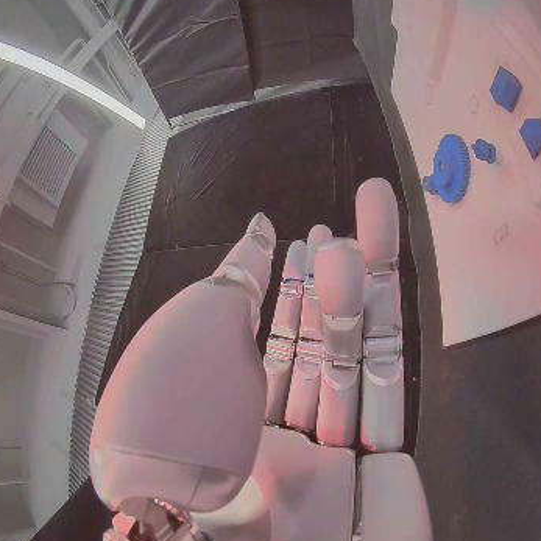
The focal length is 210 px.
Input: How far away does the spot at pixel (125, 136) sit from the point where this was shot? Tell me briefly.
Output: The spot at pixel (125, 136) sits 1.74 metres from the camera.
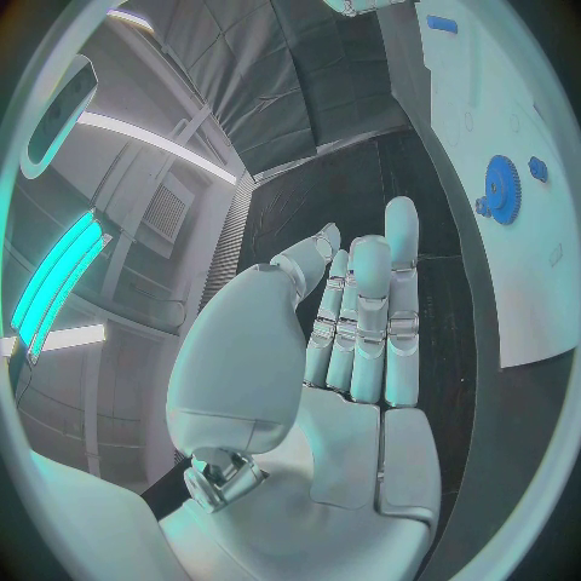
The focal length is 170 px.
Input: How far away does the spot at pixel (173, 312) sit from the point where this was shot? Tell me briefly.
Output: The spot at pixel (173, 312) sits 1.74 metres from the camera.
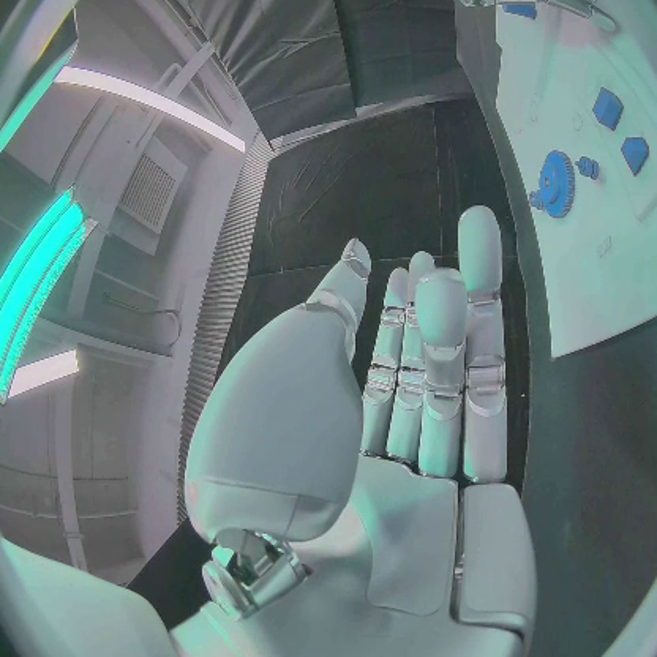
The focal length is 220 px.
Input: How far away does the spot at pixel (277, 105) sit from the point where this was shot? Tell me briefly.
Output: The spot at pixel (277, 105) sits 1.04 metres from the camera.
